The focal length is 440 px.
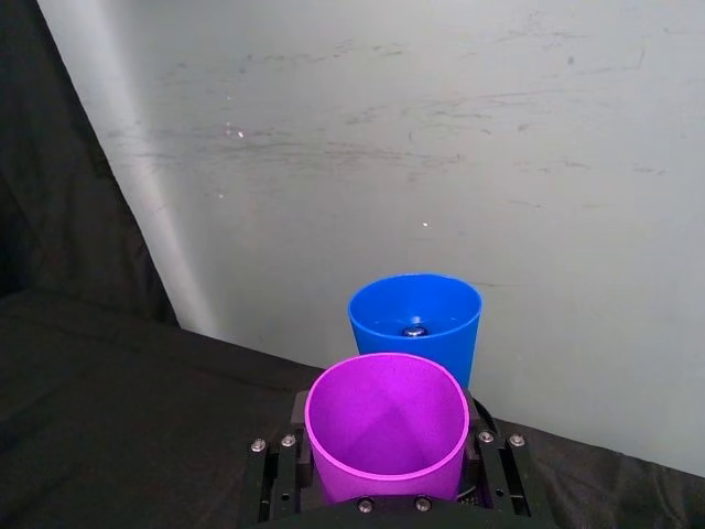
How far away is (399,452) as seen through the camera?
0.165 meters

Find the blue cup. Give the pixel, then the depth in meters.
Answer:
(415, 319), 0.233 meters

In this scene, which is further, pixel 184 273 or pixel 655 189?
pixel 184 273

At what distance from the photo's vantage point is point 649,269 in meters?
0.536

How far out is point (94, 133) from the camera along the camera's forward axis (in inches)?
30.40

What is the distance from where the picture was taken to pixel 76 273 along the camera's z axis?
31.95 inches

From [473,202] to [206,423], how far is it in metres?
0.434

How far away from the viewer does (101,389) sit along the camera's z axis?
0.460 m

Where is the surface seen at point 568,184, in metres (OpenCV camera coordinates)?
(0.269, -0.100, 0.535)

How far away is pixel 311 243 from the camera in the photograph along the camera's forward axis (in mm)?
780

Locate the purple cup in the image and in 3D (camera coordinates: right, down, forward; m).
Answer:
(386, 425), at (0.013, 0.060, 0.162)

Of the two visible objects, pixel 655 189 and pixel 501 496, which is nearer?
pixel 501 496

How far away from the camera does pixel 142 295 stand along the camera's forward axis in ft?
2.935

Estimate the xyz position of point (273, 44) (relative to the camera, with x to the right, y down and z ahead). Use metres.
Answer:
(-0.115, -0.325, 0.636)

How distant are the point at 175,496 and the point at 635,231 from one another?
1.847ft

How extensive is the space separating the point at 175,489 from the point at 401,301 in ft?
0.835

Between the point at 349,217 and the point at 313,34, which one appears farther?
the point at 349,217

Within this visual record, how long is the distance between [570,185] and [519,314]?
0.209 m

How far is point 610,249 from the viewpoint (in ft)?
1.791
